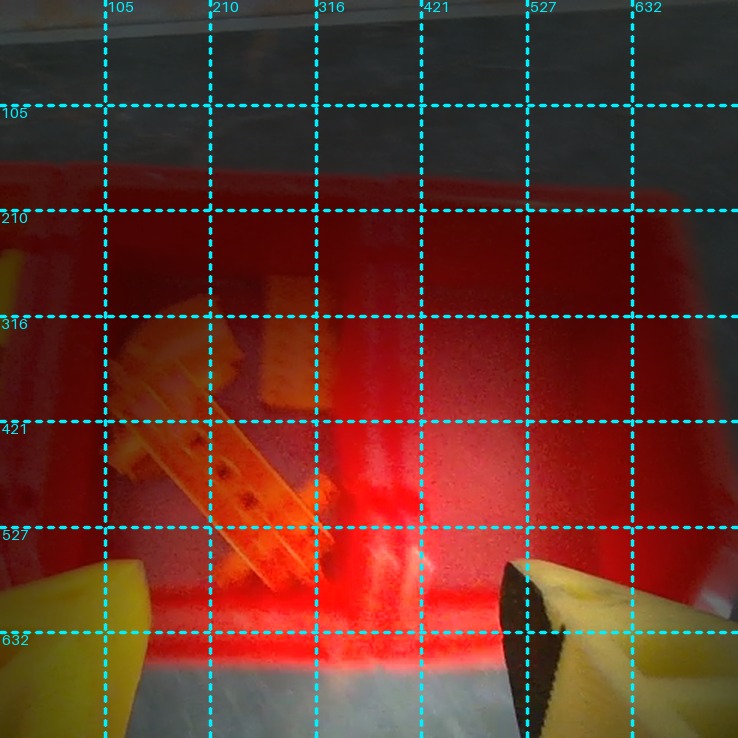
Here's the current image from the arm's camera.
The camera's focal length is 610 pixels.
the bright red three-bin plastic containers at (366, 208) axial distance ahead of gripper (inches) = 6.4
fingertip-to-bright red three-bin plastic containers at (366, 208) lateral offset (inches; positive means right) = 0.7
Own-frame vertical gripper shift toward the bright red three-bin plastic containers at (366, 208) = up
